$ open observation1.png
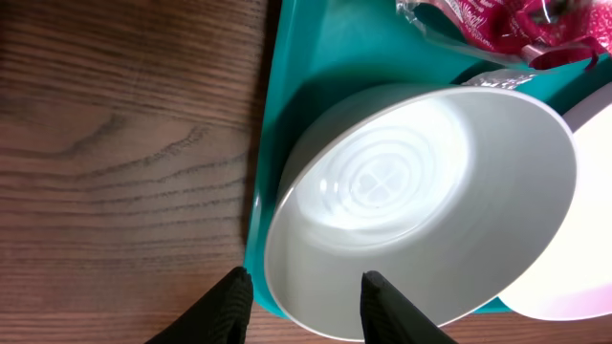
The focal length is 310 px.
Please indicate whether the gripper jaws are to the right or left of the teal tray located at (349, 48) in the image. Left
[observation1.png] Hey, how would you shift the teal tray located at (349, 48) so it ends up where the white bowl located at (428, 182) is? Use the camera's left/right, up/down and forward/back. Right by 4.3 cm, down by 5.3 cm and forward by 3.3 cm
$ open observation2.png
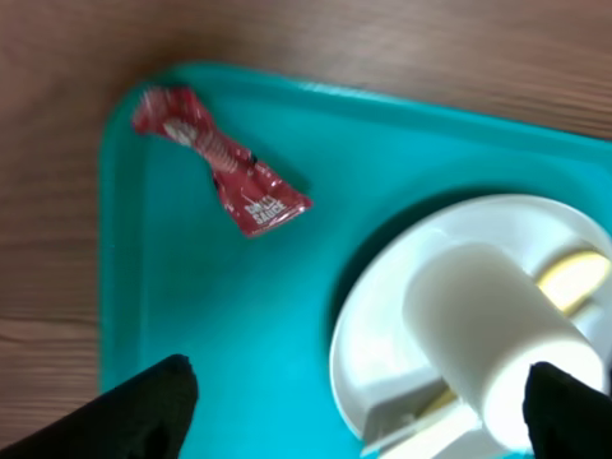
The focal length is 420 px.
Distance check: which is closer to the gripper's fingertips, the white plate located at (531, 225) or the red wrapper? The red wrapper
